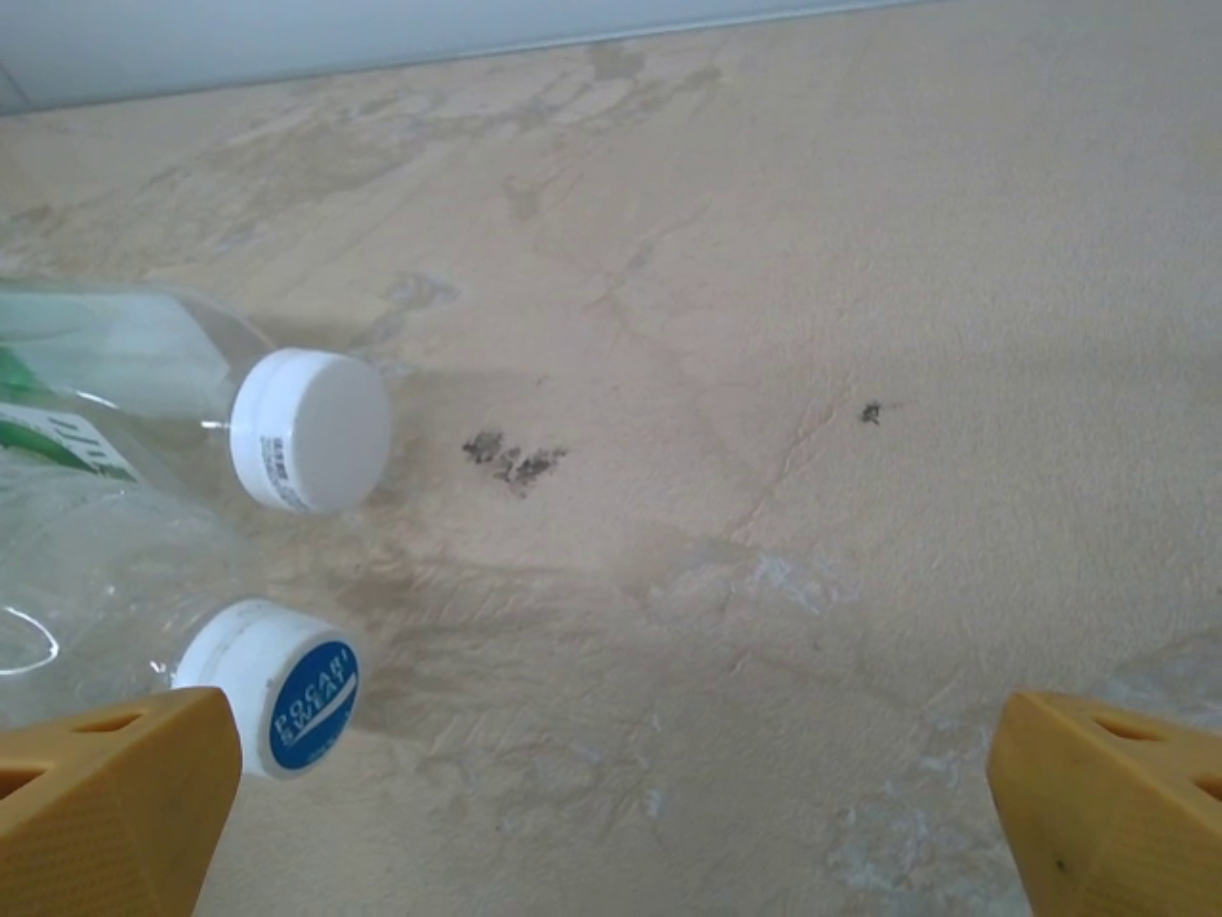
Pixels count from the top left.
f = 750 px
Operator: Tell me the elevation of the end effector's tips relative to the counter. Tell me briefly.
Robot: To bring its tips level with the counter, the hand must descend 66 mm.
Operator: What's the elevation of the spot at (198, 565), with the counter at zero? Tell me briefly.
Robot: The spot at (198, 565) is 42 mm above the counter.
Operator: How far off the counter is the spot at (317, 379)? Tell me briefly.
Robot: Measured up from the counter, the spot at (317, 379) is at 50 mm.
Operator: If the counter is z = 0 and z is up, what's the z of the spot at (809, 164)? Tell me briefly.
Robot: Measured up from the counter, the spot at (809, 164) is at 0 mm.
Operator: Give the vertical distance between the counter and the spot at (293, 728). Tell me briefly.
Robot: The spot at (293, 728) is 33 mm above the counter.
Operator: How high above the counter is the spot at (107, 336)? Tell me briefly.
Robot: Relative to the counter, the height of the spot at (107, 336) is 54 mm.
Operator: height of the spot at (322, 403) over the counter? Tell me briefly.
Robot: Measured up from the counter, the spot at (322, 403) is at 46 mm.
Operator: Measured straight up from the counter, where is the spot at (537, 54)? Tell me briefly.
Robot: The spot at (537, 54) is 0 mm above the counter.
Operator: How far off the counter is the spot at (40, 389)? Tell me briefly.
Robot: Relative to the counter, the height of the spot at (40, 389) is 55 mm.
